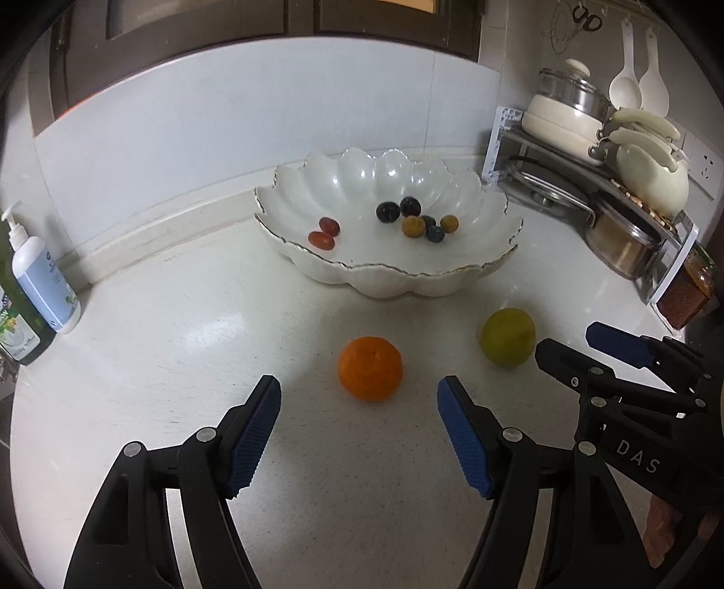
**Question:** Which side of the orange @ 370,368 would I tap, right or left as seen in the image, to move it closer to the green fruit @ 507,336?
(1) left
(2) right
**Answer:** 1

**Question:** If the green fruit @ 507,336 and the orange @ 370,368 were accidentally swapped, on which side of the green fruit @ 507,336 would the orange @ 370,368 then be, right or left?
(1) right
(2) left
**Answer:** 1

